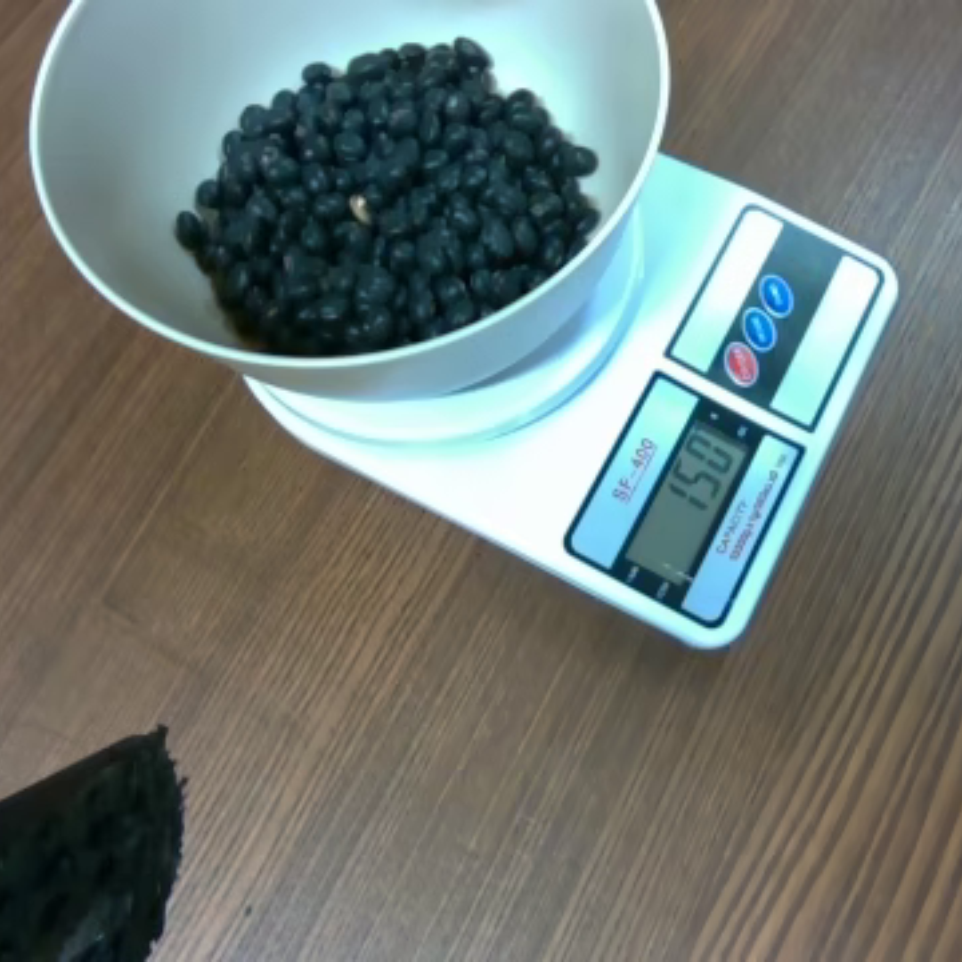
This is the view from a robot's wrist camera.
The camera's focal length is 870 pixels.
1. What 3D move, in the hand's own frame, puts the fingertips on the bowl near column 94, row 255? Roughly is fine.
Should be 13 centimetres left, 3 centimetres up and 15 centimetres forward.
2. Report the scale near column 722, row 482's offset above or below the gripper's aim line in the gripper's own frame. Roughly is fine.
In the gripper's own frame, the vertical correction needed to align with the scale near column 722, row 482 is 5 centimetres down.
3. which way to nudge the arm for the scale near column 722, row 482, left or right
Right, no doubt.
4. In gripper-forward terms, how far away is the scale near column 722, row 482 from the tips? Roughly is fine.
About 18 centimetres along the axis.
